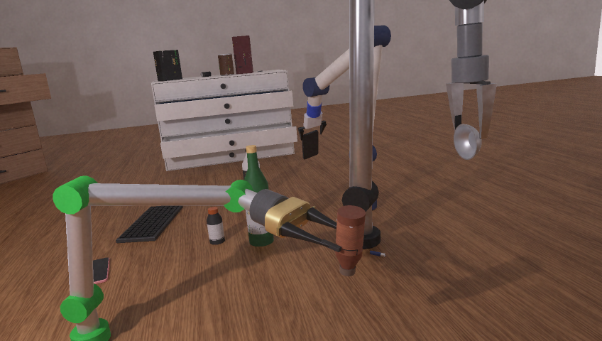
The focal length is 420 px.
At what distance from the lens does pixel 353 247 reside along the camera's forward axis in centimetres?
73.7

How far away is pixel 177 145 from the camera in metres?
2.06

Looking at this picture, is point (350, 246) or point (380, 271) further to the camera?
point (380, 271)

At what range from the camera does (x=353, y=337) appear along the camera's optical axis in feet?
2.73

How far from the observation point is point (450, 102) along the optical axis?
41.17 inches

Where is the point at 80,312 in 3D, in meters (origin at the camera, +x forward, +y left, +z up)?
(0.828, 0.436, -0.282)

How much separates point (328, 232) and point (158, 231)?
565mm

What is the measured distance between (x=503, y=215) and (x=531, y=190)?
282 millimetres

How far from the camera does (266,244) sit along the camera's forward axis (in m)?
1.26

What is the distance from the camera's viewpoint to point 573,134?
7.533 feet

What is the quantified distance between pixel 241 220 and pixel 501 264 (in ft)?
2.72

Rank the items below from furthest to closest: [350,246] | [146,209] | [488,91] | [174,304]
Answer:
[146,209], [174,304], [488,91], [350,246]

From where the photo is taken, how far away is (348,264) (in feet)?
2.48

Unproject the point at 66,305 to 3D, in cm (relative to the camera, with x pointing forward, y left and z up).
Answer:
(82.7, 46.3, -26.7)

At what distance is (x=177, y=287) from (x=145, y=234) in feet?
1.22

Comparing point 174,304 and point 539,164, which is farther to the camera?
point 539,164

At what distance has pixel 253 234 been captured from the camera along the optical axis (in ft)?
4.11
